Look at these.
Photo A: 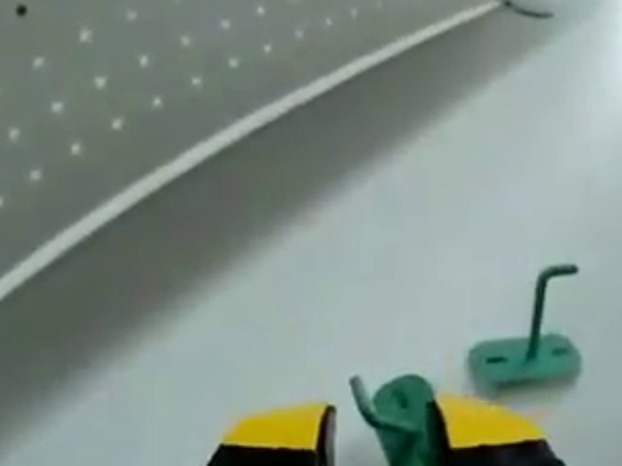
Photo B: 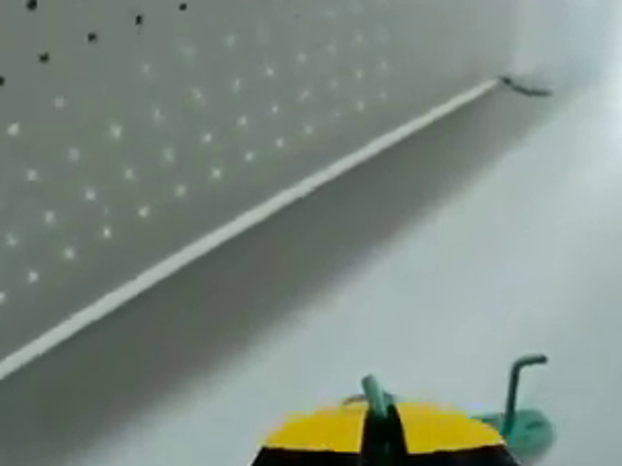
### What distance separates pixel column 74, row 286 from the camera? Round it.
roughly 23 centimeters

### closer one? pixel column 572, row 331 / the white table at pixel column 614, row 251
pixel column 572, row 331

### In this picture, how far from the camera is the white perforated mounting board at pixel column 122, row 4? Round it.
roughly 18 centimeters

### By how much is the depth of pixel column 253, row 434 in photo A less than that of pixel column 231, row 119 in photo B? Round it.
16 centimeters

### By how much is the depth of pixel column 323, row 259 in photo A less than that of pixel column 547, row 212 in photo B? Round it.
8 centimeters

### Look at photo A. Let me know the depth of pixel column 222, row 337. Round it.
roughly 18 centimeters

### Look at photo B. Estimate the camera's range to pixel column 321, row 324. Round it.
roughly 23 centimeters

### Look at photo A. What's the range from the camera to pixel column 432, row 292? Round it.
roughly 18 centimeters

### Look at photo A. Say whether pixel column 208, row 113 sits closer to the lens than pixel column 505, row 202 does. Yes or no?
no

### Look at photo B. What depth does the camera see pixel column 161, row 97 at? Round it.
roughly 22 centimeters

